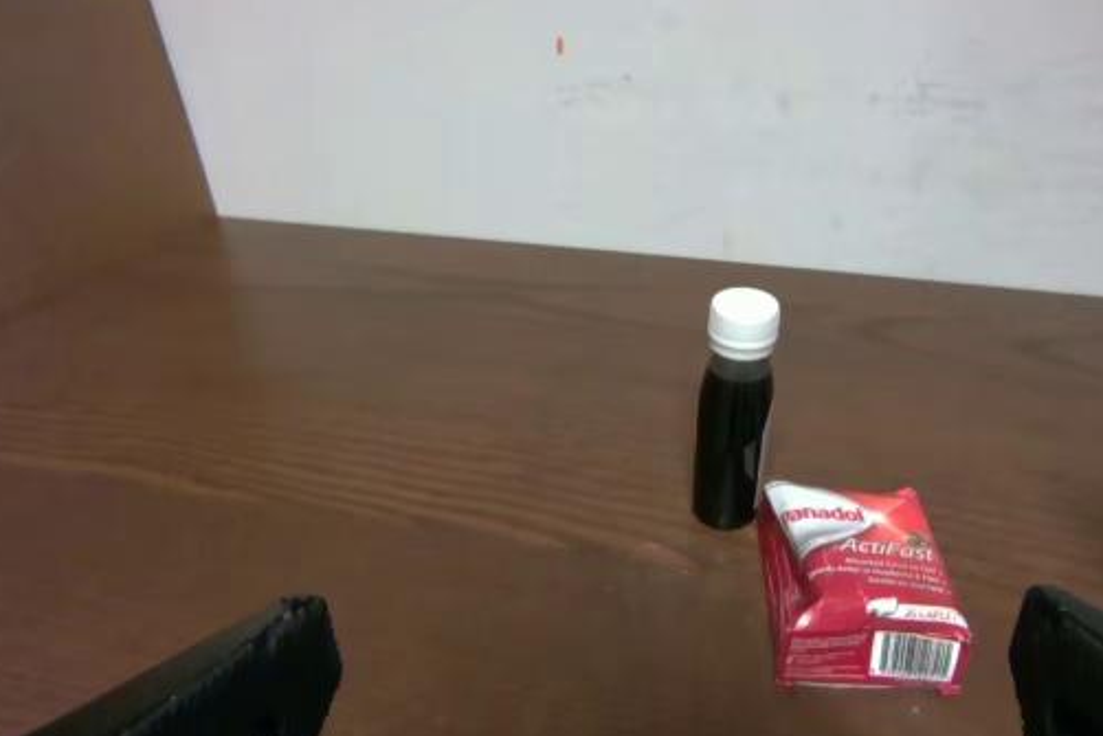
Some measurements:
Query: camera to the white cap distance pls
Result: 11.7 in.
Query: I'm curious how wide the white cap is.
Result: 1.1 in.
